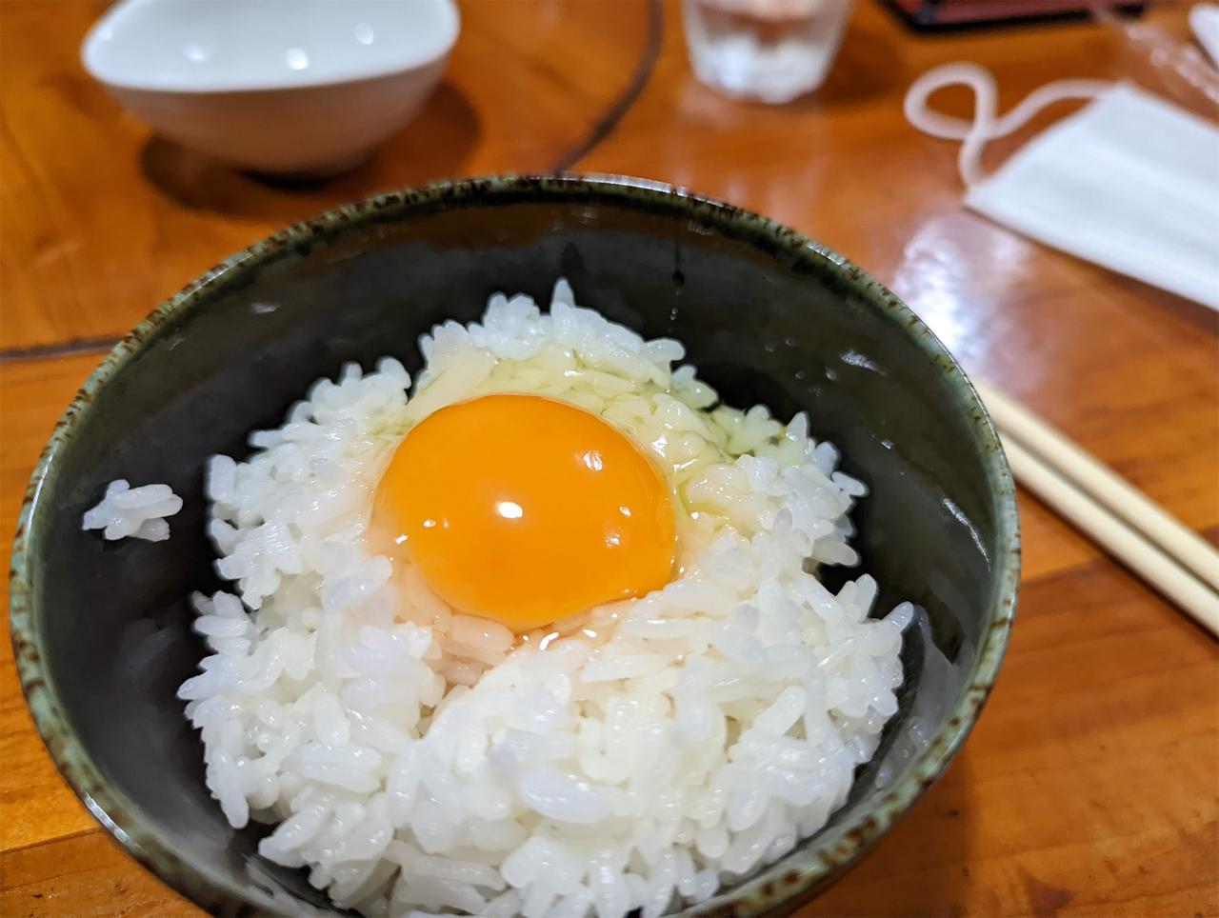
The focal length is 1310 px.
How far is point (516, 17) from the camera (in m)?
0.314
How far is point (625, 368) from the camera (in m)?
0.189
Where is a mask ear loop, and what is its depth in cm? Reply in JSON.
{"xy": [983, 111], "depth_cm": 27.5}
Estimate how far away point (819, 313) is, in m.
0.175
